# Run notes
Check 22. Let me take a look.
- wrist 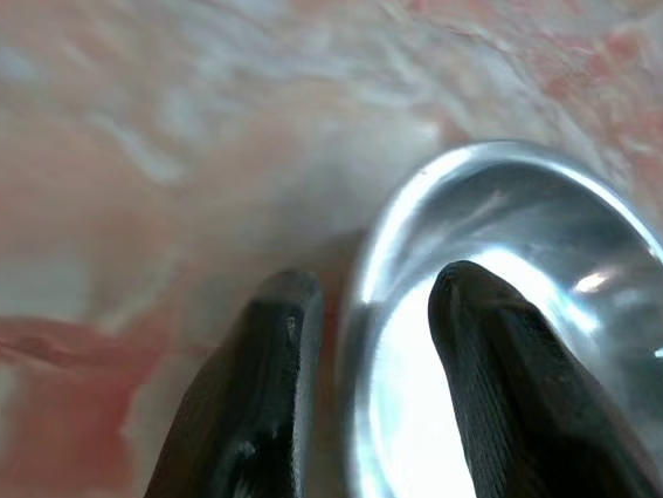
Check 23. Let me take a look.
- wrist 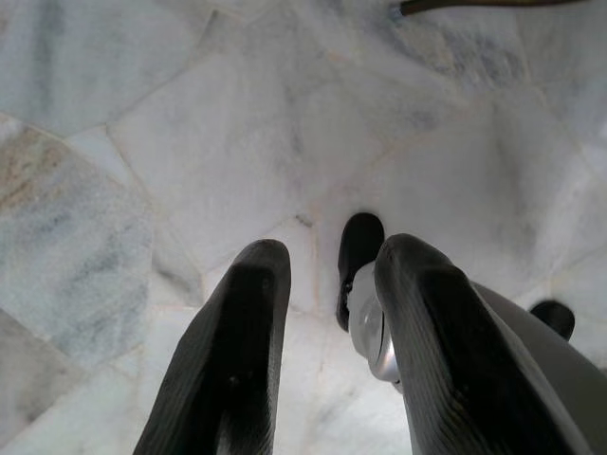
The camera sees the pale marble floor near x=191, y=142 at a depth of 675 mm.
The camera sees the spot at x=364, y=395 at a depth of 669 mm.
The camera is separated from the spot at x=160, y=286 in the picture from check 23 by 685 mm.
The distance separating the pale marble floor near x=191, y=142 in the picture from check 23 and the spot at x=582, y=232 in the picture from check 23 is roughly 681 mm.
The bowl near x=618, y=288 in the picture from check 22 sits 190 mm from the camera.
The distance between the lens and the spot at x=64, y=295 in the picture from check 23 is 699 mm.
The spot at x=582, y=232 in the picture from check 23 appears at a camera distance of 638 mm.
